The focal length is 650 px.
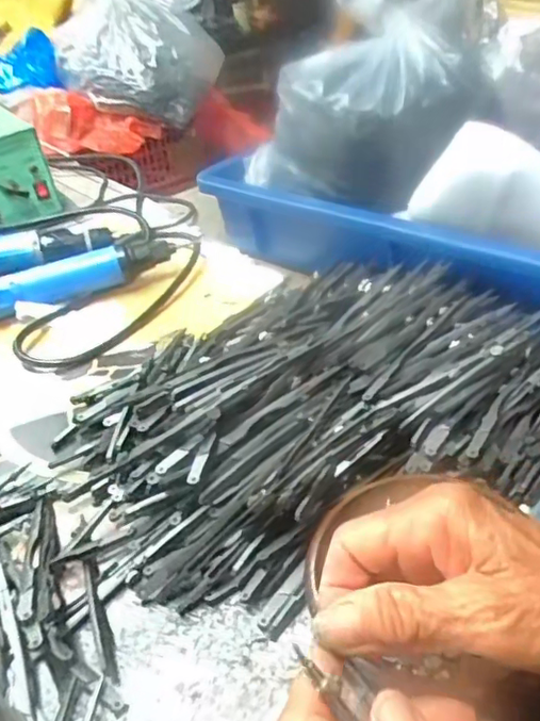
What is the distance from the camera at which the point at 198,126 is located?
1.01m

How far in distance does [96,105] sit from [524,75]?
1.994ft

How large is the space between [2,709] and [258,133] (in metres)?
0.95

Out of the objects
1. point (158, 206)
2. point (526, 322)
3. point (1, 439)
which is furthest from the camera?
point (158, 206)

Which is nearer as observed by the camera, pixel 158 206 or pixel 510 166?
pixel 510 166

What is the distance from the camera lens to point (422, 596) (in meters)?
0.21

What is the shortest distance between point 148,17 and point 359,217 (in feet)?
1.97

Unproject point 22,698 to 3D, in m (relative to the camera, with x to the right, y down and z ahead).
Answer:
(-0.110, 0.150, 0.291)

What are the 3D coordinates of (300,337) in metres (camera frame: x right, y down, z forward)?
(0.019, -0.014, 0.400)

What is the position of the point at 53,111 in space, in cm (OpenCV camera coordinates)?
(-28.6, -33.0, 87.1)

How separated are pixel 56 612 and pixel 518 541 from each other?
0.755ft

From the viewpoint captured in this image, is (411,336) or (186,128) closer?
(411,336)

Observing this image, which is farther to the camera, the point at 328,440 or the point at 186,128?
the point at 186,128

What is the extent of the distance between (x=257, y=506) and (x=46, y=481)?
15.1cm

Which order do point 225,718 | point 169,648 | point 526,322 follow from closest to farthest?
point 225,718 → point 169,648 → point 526,322

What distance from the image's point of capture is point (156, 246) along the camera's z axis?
574 millimetres

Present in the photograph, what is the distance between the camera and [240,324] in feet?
1.67

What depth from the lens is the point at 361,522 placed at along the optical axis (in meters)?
0.24

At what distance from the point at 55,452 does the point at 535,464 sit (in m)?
0.30

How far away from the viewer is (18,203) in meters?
0.71

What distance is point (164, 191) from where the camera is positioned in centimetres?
105.3

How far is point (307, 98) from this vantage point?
468 millimetres

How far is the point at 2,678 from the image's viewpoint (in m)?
0.30
